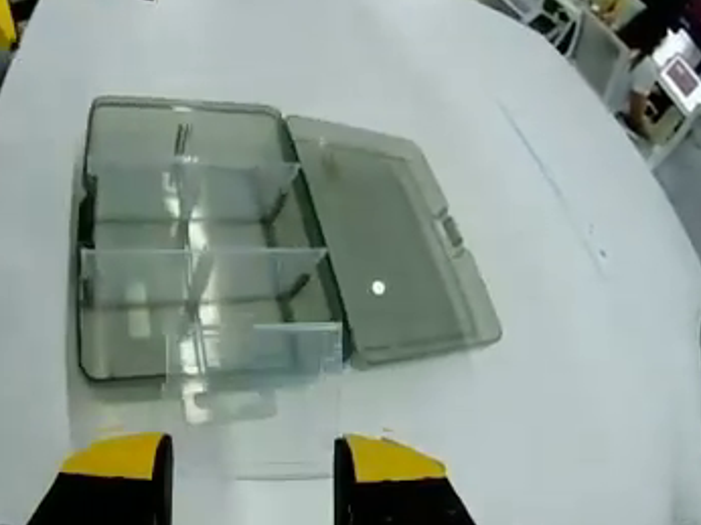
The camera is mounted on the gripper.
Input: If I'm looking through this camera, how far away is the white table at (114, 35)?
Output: Roughly 0.301 m from the viewpoint.
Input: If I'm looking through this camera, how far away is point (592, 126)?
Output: Roughly 0.747 m from the viewpoint.
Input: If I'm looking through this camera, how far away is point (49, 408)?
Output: Roughly 0.153 m from the viewpoint.
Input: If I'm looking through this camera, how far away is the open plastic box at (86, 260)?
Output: Roughly 0.151 m from the viewpoint.
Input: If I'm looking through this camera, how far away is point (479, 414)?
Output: Roughly 0.262 m from the viewpoint.
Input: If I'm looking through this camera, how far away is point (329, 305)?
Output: Roughly 0.207 m from the viewpoint.
